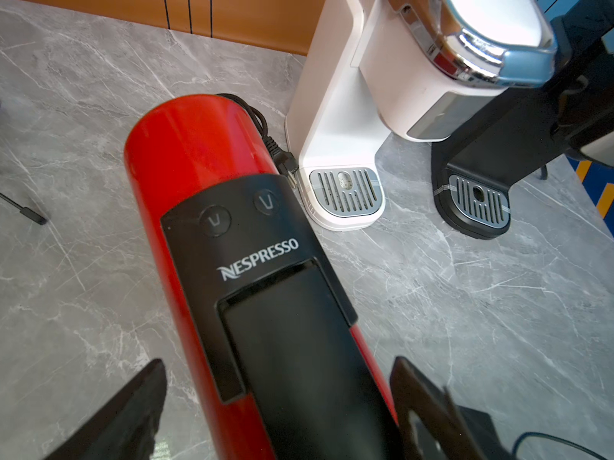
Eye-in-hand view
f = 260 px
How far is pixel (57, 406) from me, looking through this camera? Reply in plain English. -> Relative to the camera, pixel (57, 406) sits at a depth of 20.0 centimetres.
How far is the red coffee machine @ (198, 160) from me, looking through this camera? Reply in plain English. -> Relative to the camera, the red coffee machine @ (198, 160) sits at a depth of 11.2 centimetres.
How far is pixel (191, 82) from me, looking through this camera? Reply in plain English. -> Relative to the camera, pixel (191, 82) sits at a depth of 37.6 centimetres.
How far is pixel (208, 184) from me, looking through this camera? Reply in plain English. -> Relative to the camera, pixel (208, 184) sits at a depth of 10.9 centimetres.
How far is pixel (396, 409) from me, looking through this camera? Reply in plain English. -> Relative to the camera, pixel (396, 409) sits at a depth of 10.0 centimetres.
